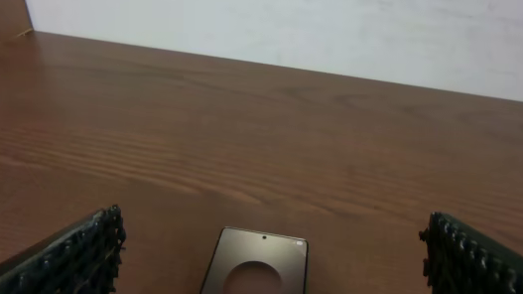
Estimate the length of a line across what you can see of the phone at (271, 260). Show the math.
Actual size ≈ 7.7 cm
Endpoints: (211, 260), (307, 260)
Apparent size = 307 - 211 = 96 px
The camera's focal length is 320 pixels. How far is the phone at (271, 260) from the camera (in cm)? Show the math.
Distance from the camera = focal length × actual size / apparent size = 320 × 7.7 / 96 = 25.7 cm
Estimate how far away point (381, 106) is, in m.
0.524
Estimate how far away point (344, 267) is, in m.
0.273
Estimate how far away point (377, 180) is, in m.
0.371
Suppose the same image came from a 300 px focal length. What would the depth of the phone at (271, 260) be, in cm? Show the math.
Distance from the camera = focal length × actual size / apparent size = 300 × 7.7 / 96 = 24.1 cm
